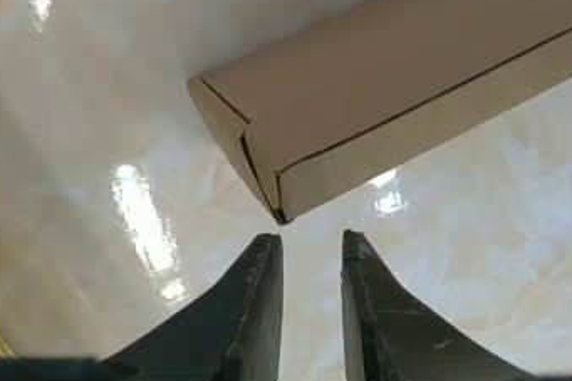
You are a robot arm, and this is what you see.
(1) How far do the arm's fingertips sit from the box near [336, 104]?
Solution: 3.4 cm
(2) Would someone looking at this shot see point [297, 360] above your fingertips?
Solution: no
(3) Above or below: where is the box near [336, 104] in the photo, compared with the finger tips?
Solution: above
